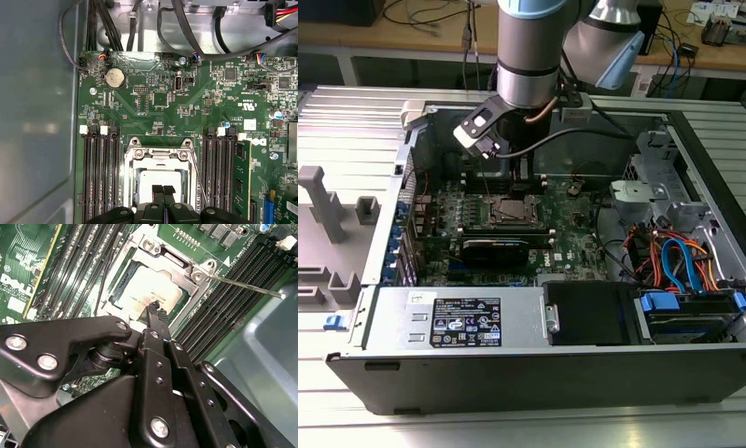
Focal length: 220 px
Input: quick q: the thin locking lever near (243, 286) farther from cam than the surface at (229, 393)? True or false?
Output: true
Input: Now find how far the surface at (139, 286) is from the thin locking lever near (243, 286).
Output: They're about 7.6 centimetres apart.
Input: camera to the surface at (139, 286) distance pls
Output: 17.5 centimetres from the camera.
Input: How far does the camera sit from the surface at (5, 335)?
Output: Estimated at 6.8 centimetres.
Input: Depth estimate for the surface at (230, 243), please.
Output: Roughly 16.2 centimetres.
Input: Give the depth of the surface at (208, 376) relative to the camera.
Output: 11.5 centimetres.
